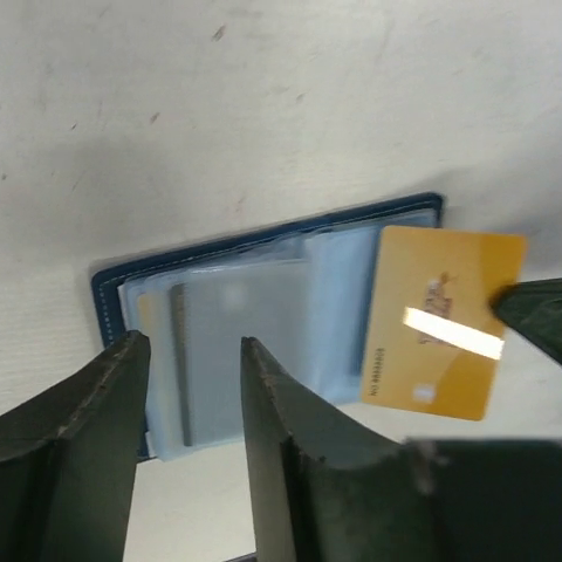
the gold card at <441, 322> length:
8.2 centimetres
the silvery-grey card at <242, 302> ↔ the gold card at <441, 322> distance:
8.6 centimetres
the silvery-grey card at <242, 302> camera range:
20.7 centimetres
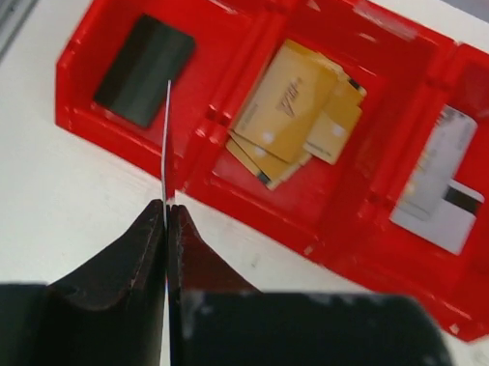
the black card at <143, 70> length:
8.9 centimetres
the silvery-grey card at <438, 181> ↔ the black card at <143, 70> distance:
26.1 centimetres
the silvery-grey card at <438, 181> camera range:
33.7 centimetres
